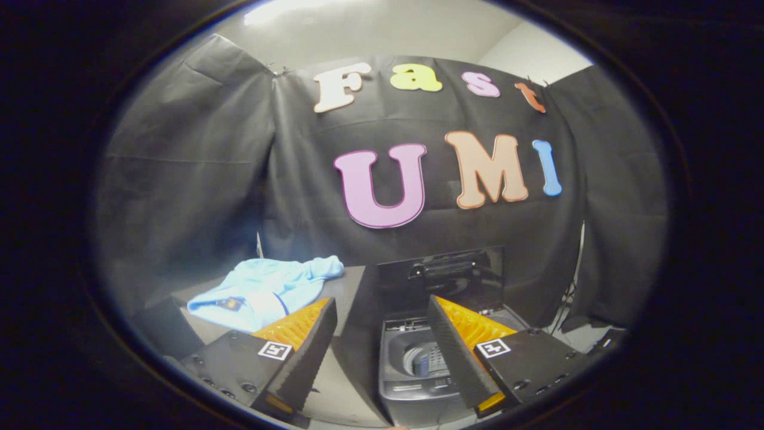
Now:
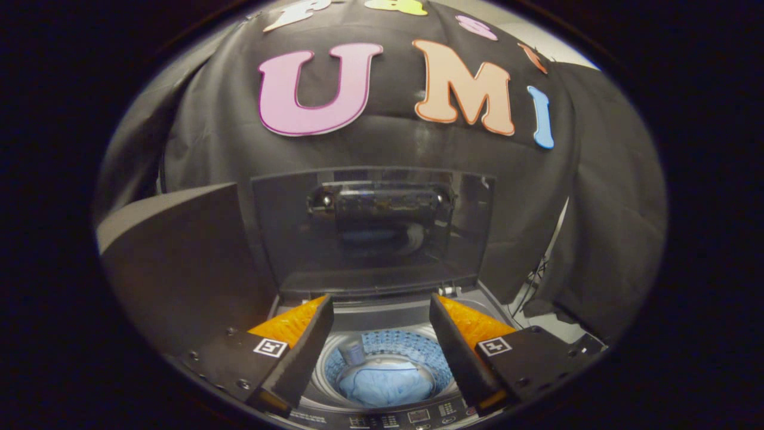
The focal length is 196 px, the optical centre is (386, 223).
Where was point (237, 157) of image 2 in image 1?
[336, 239]
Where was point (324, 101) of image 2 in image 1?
[395, 201]
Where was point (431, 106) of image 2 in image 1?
[467, 197]
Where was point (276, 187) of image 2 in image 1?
[391, 267]
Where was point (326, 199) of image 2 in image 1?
[418, 272]
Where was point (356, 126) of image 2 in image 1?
[418, 218]
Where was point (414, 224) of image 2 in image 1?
[460, 279]
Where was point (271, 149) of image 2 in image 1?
[363, 236]
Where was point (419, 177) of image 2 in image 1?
[462, 256]
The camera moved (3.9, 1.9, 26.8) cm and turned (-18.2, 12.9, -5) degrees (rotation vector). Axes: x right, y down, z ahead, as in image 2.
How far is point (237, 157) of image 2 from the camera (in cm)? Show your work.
Match in image 1: (336, 239)
Lens distortion: too large to triangulate
Depth by eye ~ 34.5 cm
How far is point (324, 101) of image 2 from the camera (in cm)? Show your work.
Match in image 1: (395, 201)
Lens distortion: too large to triangulate
Depth by eye ~ 33.7 cm
